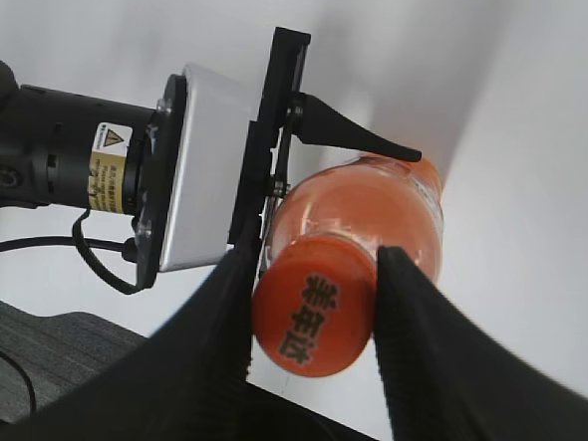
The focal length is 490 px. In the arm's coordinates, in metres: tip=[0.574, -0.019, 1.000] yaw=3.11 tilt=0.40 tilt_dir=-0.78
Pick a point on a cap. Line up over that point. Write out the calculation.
Cap: at (314, 307)
Where the gripper would land: (316, 286)
Error right in the image ~ 0.002 m
Error up in the image ~ -0.001 m
Image right, in the arm's axes = (cos(yaw), sin(yaw)) = (cos(3.11), sin(3.11)) = (-1.000, 0.032)
Image up, in the arm's axes = (-sin(yaw), cos(yaw)) = (-0.032, -1.000)
Move = error right * image right + error up * image up = 0.002 * (-1.000, 0.032) + (-0.001) * (-0.032, -1.000) = (-0.002, 0.001) m
Goal = tip + move = (0.574, -0.019) + (-0.002, 0.001) = (0.572, -0.018) m
Length of the move = sqrt((-0.002)**2 + 0.001**2) = 0.002 m
Lined up before moving (within 0.02 m)? 0.002 < 0.02, so yes
